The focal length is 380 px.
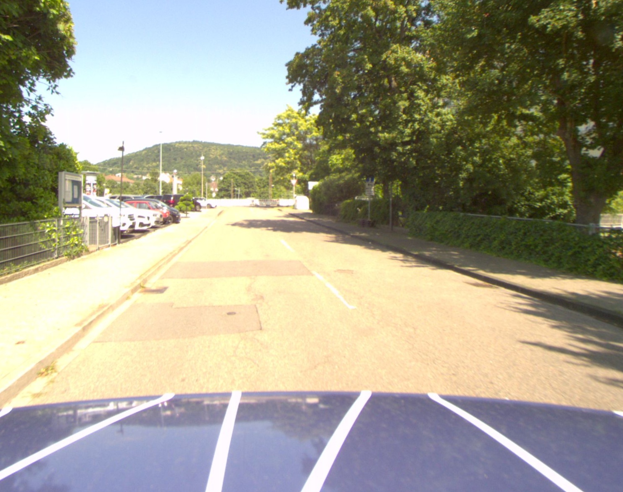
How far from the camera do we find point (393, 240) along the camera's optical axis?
60.8ft

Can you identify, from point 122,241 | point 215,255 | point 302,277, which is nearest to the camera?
point 302,277

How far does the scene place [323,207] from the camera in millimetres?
32595

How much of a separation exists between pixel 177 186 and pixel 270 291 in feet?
131

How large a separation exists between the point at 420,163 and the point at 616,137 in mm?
7652

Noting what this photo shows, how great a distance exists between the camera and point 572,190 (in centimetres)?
981

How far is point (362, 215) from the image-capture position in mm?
22632

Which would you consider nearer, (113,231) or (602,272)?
(602,272)

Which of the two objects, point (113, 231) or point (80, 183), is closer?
point (80, 183)

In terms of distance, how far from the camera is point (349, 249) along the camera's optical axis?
1732cm

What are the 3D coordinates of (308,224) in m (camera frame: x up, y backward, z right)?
(1.83, -31.72, -0.54)

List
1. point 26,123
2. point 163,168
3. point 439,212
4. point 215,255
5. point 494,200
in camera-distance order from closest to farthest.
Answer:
point 26,123, point 215,255, point 494,200, point 439,212, point 163,168

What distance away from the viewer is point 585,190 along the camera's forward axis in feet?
31.8

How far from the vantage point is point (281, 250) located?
1554 centimetres

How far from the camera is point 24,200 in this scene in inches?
272

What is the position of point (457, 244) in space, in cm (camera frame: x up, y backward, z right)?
(11, -1302, 431)

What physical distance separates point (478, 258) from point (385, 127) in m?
5.51

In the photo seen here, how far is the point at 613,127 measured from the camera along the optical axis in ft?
29.6

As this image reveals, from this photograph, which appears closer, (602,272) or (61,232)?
(61,232)

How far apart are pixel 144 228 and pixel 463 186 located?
12.6 meters

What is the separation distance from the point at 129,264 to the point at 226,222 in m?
16.0

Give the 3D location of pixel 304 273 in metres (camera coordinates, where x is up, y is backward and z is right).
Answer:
(-0.74, -10.77, -0.31)

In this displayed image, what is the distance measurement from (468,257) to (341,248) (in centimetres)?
602
